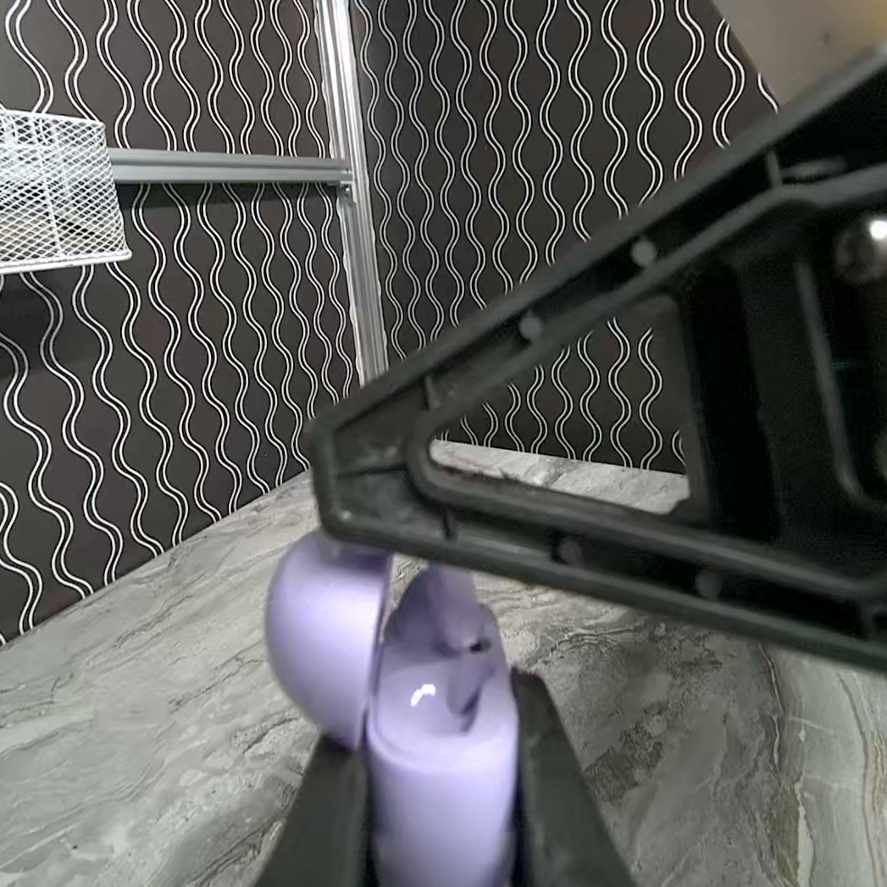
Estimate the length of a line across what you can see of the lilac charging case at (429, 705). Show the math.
Physical size ≈ 2.2 cm
Edges: (347, 747), (508, 666)
Apparent size = √((508 − 347)² + (747 − 666)²) = 180 px
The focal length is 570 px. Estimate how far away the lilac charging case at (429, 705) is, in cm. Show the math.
Distance from the camera = focal length × physical size / apparent size = 570 × 2.2 / 180 = 7.0 cm
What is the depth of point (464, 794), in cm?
6.3
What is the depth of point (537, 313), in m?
0.071
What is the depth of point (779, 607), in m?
0.064
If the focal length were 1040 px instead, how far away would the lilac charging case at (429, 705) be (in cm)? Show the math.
Distance from the camera = focal length × physical size / apparent size = 1040 × 2.2 / 180 = 12.7 cm
